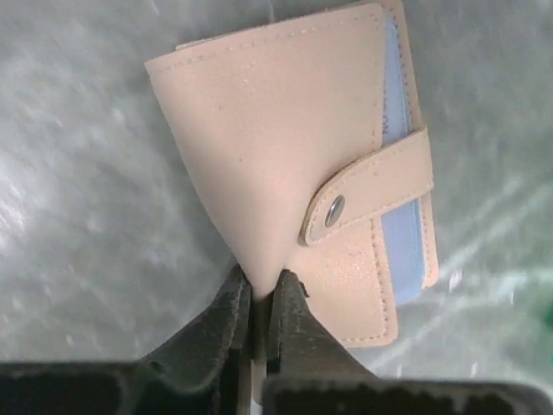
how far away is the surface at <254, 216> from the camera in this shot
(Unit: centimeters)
I'd estimate 13.3 cm.

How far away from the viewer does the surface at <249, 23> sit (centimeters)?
It's 14.3 cm away.

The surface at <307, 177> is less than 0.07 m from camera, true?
No.

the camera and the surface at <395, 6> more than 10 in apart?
No.

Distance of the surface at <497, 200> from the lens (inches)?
Depth: 7.3 in.

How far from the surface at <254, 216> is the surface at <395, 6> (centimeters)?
Around 7.8 cm, point to point.

